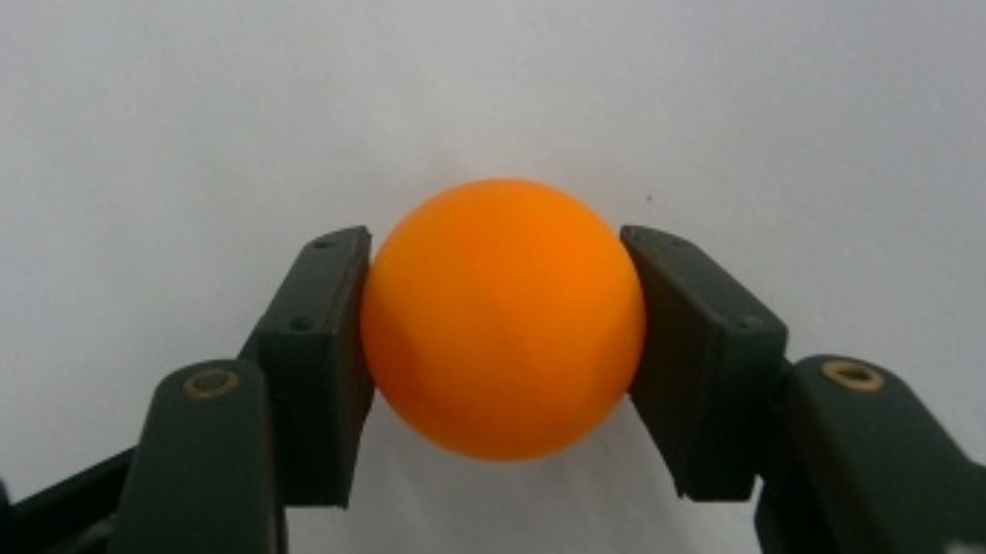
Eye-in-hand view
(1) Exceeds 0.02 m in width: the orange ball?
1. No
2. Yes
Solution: 2
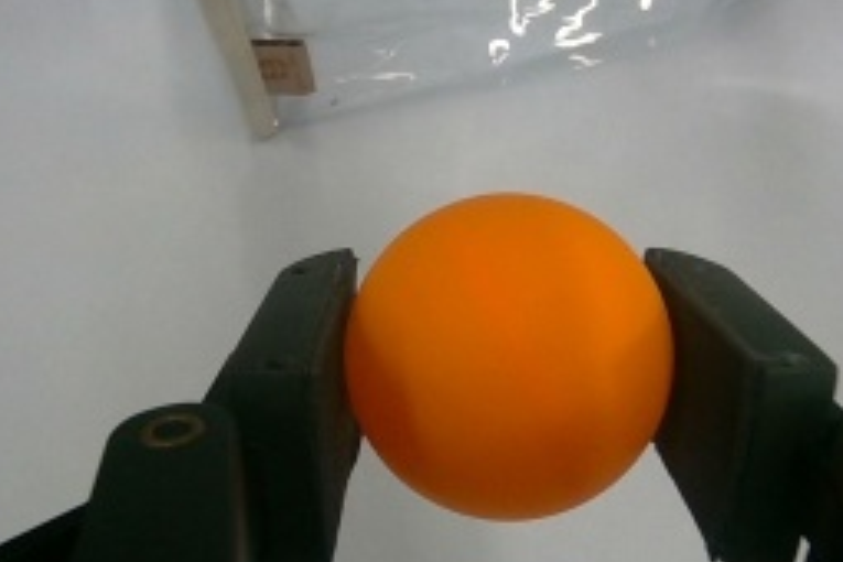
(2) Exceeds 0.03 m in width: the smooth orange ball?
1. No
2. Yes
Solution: 2
